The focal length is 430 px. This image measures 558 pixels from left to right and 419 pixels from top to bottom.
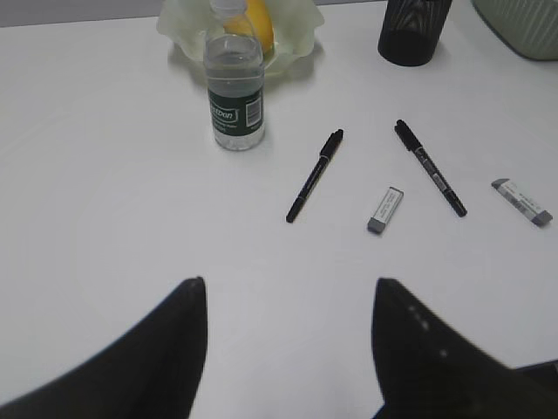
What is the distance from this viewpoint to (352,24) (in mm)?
651

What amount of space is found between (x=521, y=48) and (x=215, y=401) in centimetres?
60.2

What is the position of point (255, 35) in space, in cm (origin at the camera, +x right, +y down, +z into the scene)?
(-2.3, -14.8, 40.3)

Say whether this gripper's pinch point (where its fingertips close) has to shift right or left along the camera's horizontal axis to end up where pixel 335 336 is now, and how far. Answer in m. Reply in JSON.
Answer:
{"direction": "right", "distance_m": 0.044}

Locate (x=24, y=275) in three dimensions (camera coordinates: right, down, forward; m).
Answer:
(-0.223, 0.072, 0.380)

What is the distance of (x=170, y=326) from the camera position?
9.0cm

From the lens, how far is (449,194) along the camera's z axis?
446 mm

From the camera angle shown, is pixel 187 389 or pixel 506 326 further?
pixel 506 326

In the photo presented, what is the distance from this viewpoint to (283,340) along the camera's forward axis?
1.156ft

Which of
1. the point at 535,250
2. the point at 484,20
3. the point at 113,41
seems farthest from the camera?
the point at 484,20

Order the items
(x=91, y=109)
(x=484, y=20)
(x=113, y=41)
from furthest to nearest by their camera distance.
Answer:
(x=484, y=20) → (x=113, y=41) → (x=91, y=109)

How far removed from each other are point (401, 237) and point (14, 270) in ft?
1.166

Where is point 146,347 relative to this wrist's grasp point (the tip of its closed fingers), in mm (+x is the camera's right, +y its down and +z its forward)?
(-27, -3, -39)

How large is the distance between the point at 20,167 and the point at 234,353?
0.998 feet

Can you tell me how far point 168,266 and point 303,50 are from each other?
31.8cm

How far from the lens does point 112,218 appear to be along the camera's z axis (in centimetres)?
41.9

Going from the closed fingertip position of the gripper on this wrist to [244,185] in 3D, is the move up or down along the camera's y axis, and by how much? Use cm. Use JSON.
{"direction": "up", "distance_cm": 4.0}

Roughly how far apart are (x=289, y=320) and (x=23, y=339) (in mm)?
214

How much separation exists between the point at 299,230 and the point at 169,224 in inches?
4.98

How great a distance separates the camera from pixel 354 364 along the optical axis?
13.49 inches

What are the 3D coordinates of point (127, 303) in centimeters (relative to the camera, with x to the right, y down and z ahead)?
(-12.9, 9.3, 36.7)

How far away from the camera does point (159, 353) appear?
8.1 centimetres

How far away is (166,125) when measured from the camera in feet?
1.650

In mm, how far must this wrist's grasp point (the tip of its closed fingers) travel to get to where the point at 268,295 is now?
262

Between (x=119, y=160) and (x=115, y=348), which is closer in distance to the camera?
(x=115, y=348)

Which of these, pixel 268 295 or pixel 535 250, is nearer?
pixel 268 295

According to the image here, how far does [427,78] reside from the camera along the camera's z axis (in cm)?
57.5
